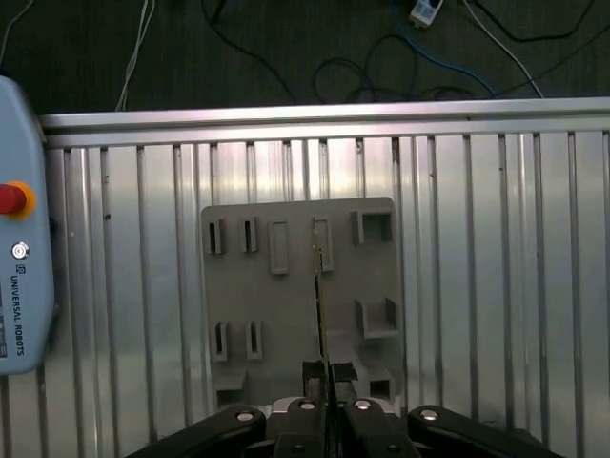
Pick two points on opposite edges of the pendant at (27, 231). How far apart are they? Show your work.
Actual span ≈ 26.6 cm
Edges: (27, 104), (27, 370)
Apparent span = 370 − 104 = 266 px
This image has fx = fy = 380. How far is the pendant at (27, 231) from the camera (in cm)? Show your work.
Depth = focal length × actual span ÷ apparent span = 380 × 26.6 ÷ 266 = 38.0 cm
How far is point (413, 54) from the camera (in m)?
1.26
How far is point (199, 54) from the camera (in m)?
1.25
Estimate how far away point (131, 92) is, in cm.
125.0
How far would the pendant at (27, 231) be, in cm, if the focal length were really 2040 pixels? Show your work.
Depth = focal length × actual span ÷ apparent span = 2040 × 26.6 ÷ 266 = 204.0 cm
